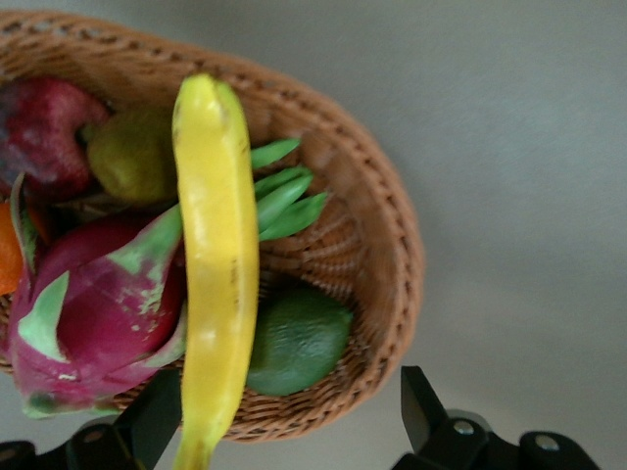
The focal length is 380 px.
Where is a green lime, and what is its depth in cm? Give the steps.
Location: (304, 325)
Edge pixels: (292, 393), (310, 288)
Span in the image = √((310 - 292)² + (393 - 288)²) = 107 px
Actual span ≈ 6.9 cm
Distance = focal length · actual span / span in the image = 380 · 6.9 / 107 = 24.5 cm
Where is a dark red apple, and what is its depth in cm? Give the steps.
Location: (44, 110)
Edge pixels: (54, 77), (54, 201)
Span in the image = 201 - 77 = 124 px
Actual span ≈ 7.0 cm
Distance = focal length · actual span / span in the image = 380 · 7.0 / 124 = 21.5 cm
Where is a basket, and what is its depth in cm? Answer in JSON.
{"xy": [360, 254], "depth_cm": 27.4}
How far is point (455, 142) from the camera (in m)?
0.264
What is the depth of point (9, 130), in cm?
20.4
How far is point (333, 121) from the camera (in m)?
0.198
